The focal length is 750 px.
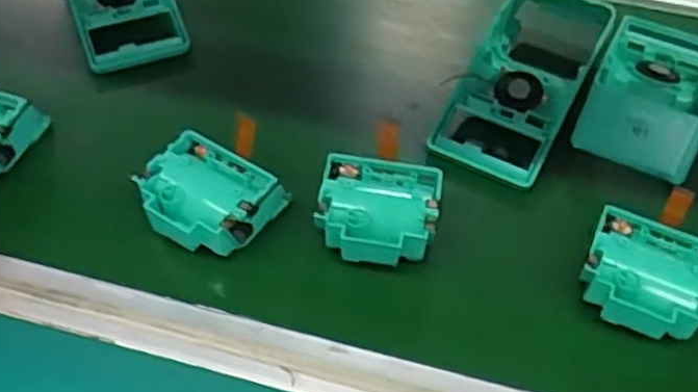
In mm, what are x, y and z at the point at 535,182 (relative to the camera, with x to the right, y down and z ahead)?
(130, -9, 522)

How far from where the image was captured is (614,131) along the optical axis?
51.3 cm

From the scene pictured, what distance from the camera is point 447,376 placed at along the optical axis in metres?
0.429

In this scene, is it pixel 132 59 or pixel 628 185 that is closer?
pixel 628 185

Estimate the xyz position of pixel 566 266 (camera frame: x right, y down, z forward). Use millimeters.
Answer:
(139, 45, 480)

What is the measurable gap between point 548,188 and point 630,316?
0.388 feet

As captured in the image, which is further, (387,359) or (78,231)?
(78,231)

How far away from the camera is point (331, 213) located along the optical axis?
46.0cm

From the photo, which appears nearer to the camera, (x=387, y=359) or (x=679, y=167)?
(x=387, y=359)

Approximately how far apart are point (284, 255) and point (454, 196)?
0.411 ft

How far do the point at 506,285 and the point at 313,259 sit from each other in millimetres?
124

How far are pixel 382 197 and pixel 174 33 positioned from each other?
259mm

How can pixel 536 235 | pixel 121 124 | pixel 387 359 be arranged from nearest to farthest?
1. pixel 387 359
2. pixel 536 235
3. pixel 121 124

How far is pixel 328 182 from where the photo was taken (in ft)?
1.549

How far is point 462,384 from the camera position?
427 millimetres

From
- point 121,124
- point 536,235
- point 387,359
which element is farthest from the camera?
point 121,124

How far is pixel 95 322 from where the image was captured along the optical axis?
435 mm

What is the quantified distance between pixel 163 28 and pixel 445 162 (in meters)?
0.264

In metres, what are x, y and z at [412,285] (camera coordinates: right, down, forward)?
(0.041, 0.057, 0.481)

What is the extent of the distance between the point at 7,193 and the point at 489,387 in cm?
34.7

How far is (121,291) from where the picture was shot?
0.438 metres

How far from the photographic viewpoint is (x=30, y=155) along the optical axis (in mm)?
541

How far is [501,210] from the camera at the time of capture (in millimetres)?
510
